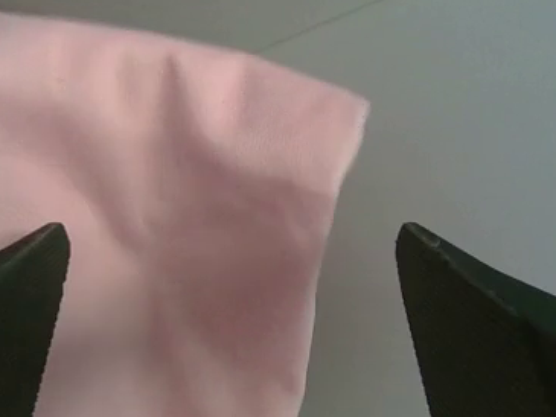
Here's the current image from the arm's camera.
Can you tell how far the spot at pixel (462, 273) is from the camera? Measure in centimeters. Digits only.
11.1
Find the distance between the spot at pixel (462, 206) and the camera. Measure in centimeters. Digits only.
29.4
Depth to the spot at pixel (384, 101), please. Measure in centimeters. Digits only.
31.9
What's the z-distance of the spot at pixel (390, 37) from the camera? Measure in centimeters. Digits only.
31.8
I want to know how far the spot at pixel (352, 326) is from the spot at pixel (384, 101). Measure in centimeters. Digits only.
12.0
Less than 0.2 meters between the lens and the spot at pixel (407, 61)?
No.
